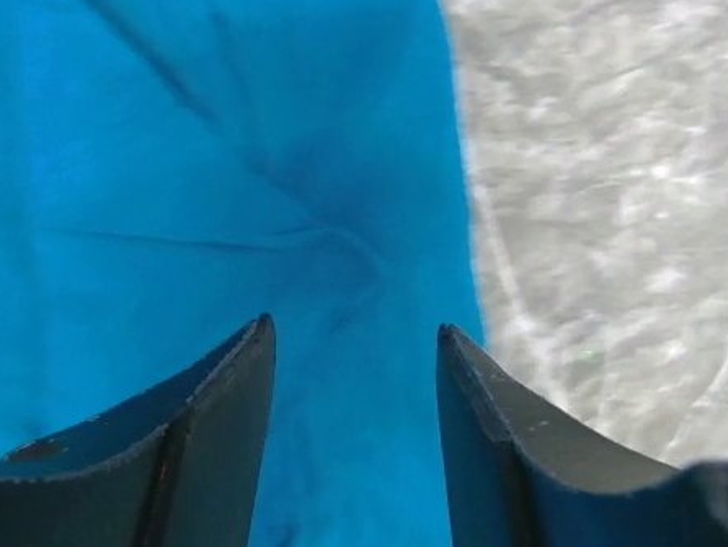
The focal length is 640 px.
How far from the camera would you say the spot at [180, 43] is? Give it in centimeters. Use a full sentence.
In this image, the depth of the spot at [180, 43] is roughly 18.4 cm.

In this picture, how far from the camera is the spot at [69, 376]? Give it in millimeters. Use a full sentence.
The spot at [69, 376] appears at a camera distance of 189 mm.

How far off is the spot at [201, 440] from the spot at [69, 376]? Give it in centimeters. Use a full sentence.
The vector from the spot at [69, 376] to the spot at [201, 440] has a length of 11.5 cm.

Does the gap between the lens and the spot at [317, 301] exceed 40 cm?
no

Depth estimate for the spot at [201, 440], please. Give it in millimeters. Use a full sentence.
Seen from the camera, the spot at [201, 440] lies at a depth of 93 mm.

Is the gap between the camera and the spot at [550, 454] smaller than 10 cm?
yes

